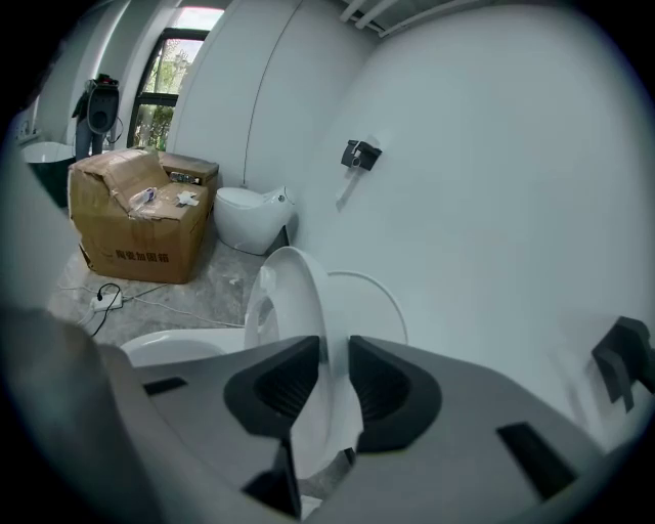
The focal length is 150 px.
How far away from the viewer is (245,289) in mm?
1012

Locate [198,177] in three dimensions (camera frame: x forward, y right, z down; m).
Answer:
(0.856, -0.996, -0.615)

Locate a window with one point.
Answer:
(169, 87)

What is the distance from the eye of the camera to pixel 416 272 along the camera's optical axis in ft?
1.39

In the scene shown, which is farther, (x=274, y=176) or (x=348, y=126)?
(x=274, y=176)

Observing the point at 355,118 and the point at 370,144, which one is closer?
the point at 370,144

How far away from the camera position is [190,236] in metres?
0.74

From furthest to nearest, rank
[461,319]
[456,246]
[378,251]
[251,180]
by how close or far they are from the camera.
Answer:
[251,180]
[378,251]
[456,246]
[461,319]

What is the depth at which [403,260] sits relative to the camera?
46.6 centimetres

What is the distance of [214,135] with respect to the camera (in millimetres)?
1014

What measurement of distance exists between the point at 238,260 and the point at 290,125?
1351 mm

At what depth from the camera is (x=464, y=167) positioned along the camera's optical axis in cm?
31.8

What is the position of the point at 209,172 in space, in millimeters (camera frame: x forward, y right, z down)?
(964, -997, -714)

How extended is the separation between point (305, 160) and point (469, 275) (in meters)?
1.67

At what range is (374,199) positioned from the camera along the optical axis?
62.2cm

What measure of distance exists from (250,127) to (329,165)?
0.92m

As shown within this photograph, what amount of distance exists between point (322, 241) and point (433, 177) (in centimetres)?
68.3

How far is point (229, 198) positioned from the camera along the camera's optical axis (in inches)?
39.86
